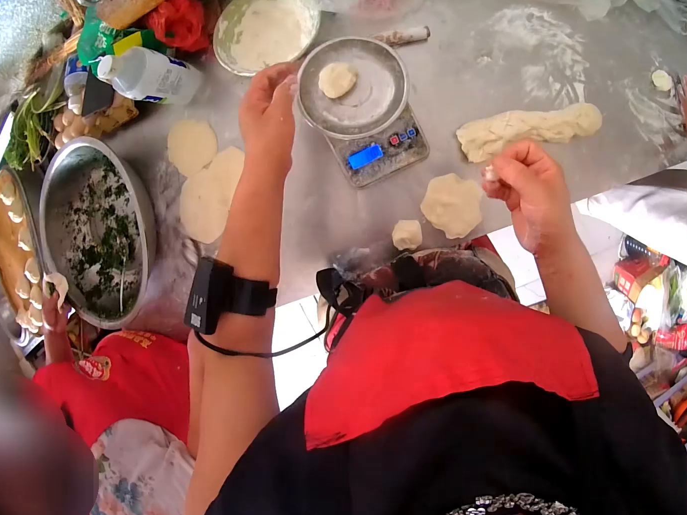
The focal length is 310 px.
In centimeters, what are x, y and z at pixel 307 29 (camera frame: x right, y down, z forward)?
(-6.9, -34.9, 37.5)

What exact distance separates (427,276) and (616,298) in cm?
173.1

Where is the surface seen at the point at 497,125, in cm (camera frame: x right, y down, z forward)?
(23.5, -21.2, 40.7)

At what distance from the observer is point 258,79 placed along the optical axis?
0.28m

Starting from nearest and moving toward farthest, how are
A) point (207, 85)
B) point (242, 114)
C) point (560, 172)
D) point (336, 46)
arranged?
point (560, 172) → point (242, 114) → point (336, 46) → point (207, 85)

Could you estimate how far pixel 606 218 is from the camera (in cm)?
80.8

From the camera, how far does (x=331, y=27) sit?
42.1cm

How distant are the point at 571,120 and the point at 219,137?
0.62m

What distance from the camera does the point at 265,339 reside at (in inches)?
12.95

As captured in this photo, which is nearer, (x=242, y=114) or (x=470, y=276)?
(x=242, y=114)

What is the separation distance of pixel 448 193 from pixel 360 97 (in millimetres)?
210

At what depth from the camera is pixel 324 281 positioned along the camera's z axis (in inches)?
18.36

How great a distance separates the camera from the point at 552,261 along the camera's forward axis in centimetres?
24.8

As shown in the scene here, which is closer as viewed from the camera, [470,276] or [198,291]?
[198,291]

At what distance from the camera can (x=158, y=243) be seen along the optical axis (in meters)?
0.56

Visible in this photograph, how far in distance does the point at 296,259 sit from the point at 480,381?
0.44 metres

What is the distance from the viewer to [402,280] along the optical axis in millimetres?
408

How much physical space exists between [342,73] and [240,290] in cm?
30.2

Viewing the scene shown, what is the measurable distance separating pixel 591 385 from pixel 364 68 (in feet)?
1.49

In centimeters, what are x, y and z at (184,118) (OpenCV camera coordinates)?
(-30.2, -25.1, 47.0)

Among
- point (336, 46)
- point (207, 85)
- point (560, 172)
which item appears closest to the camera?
point (560, 172)

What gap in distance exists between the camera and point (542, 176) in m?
0.23

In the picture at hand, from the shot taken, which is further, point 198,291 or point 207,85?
point 207,85
